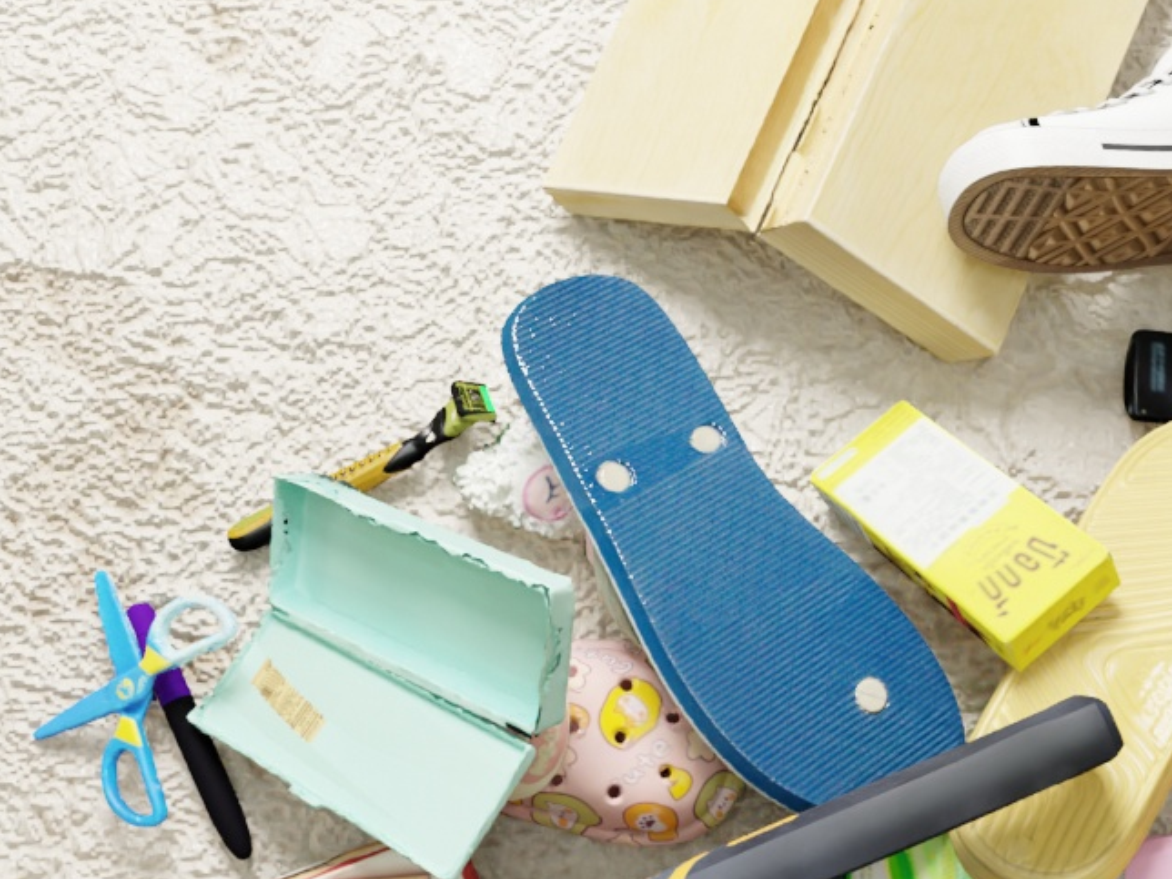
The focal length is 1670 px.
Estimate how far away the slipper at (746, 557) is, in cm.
75.5
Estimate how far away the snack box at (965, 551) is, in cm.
75.1
